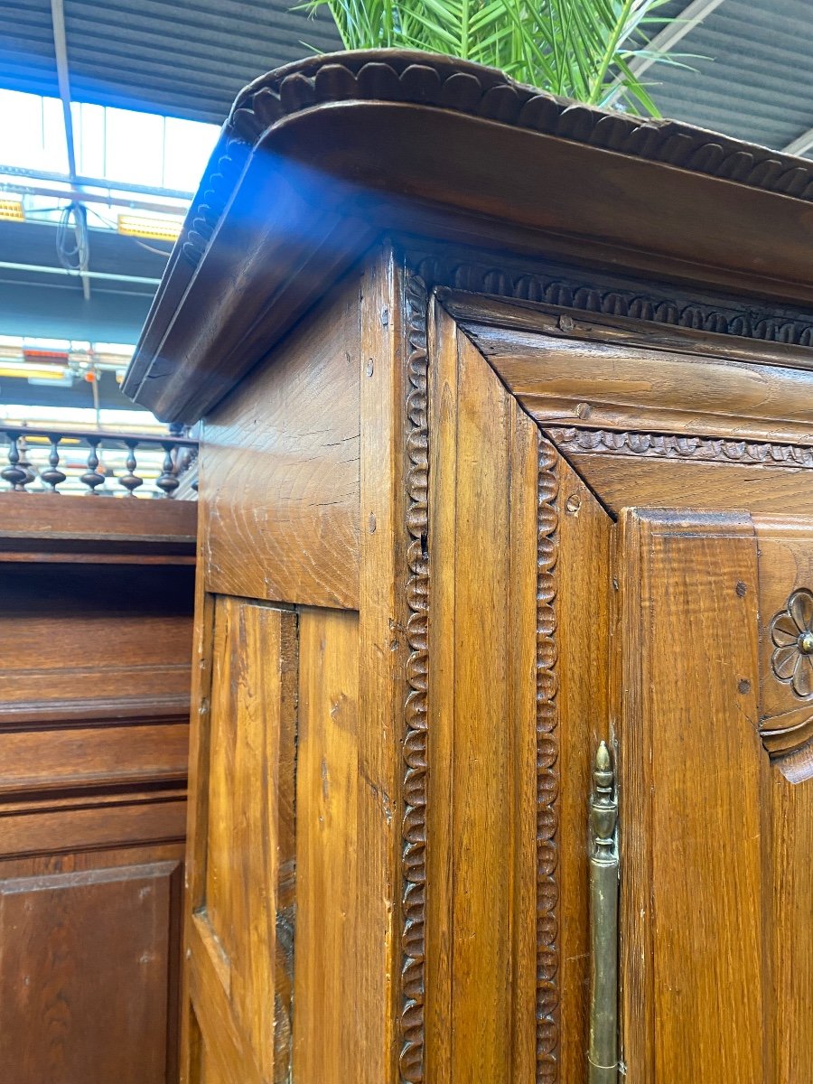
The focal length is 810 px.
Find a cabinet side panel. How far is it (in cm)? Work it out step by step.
Location: (287, 471)
Opposite edges: (265, 597), (352, 275)
Size in the image = sqrt((352 - 265)^2 + (597 - 275)^2) = 334 px
True size: about 22.0 cm
Distance = focal length * true size / size in the image = 810 * 22.0 / 334 = 53.4 cm
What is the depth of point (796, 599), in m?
0.453
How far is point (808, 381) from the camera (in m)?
0.483
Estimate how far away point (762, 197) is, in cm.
38.4
